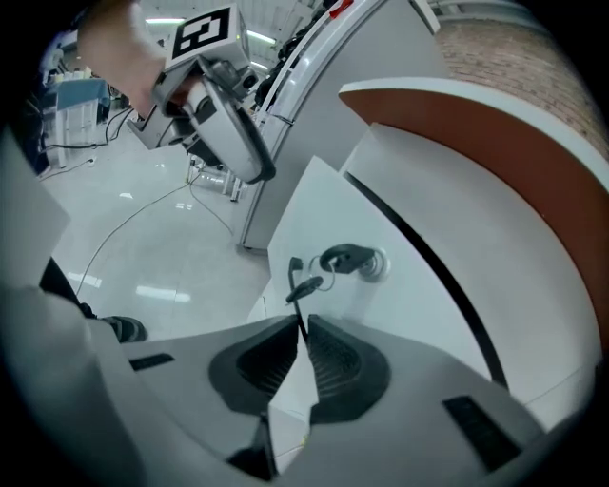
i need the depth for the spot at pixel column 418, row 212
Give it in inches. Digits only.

4.0

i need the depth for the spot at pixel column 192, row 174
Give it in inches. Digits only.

39.9

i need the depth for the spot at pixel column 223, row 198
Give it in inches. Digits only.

40.9

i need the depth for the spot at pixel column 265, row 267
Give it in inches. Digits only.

32.0

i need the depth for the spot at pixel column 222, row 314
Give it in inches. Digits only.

20.9

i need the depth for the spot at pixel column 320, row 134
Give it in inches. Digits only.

18.5

